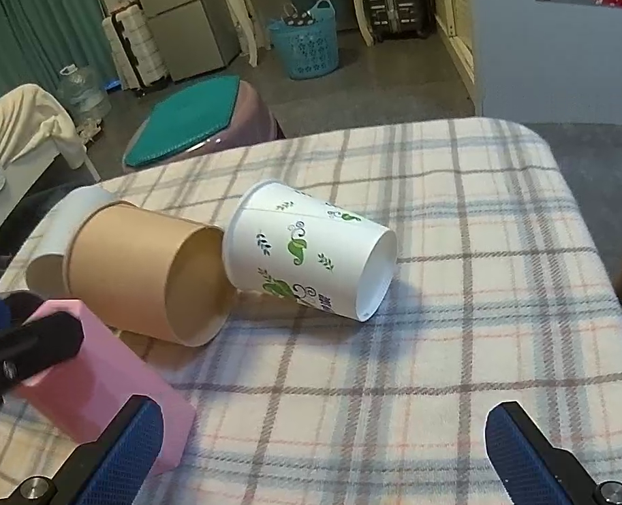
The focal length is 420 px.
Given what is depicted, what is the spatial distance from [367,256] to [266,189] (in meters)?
0.076

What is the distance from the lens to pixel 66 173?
173.3 centimetres

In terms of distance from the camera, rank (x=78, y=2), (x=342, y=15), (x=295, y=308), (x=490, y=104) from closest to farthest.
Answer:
(x=295, y=308) → (x=490, y=104) → (x=342, y=15) → (x=78, y=2)

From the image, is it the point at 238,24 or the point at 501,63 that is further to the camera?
the point at 238,24

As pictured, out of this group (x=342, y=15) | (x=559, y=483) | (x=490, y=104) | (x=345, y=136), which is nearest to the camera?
(x=559, y=483)

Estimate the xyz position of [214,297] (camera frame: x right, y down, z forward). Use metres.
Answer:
(-0.060, 0.027, 0.254)

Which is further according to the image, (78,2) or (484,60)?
(78,2)

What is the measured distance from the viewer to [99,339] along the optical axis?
167 mm

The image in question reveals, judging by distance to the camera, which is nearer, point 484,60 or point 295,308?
point 295,308

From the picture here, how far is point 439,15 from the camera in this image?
1.978 metres

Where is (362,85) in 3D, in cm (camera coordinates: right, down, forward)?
(22.6, -75.4, 177.4)

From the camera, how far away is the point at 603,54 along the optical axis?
3.311 feet

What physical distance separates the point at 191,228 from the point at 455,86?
5.453 ft

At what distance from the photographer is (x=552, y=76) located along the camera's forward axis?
111.7cm

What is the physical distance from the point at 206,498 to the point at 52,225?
245 millimetres

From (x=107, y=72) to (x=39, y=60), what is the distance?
76.3 cm

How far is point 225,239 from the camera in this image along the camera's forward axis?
9.07 inches

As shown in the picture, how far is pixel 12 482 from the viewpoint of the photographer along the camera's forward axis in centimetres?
20.7

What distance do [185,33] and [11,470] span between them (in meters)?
2.698

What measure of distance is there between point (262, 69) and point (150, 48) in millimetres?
838

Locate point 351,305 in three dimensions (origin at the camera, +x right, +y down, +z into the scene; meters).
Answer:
(0.021, 0.027, 0.211)

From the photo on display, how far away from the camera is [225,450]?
20.0cm

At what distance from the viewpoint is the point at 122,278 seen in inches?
8.42
